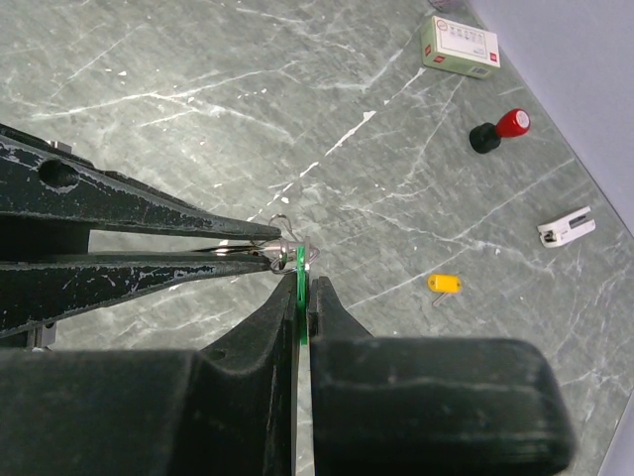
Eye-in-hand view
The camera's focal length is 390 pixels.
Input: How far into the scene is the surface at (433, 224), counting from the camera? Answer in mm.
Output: 509 mm
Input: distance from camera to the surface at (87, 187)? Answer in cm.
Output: 10.8 cm
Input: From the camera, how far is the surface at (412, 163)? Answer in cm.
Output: 51.2 cm
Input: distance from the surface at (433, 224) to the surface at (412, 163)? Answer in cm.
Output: 8.5 cm
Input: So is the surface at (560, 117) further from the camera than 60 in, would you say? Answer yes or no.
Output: no
